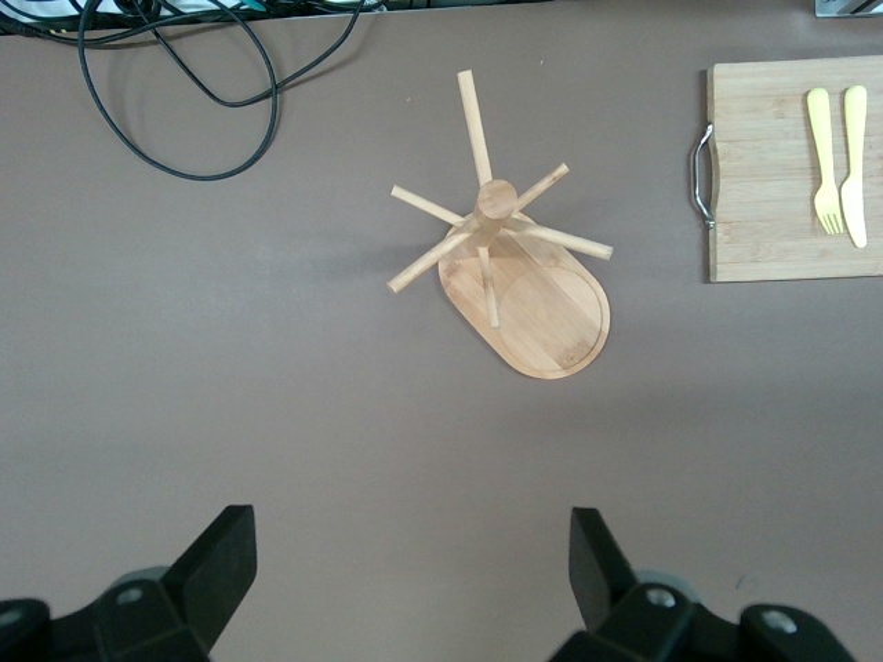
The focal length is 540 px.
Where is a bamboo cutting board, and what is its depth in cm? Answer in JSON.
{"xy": [767, 237], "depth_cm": 59.3}
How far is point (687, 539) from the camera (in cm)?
63.1
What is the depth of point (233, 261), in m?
0.615
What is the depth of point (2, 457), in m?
0.629
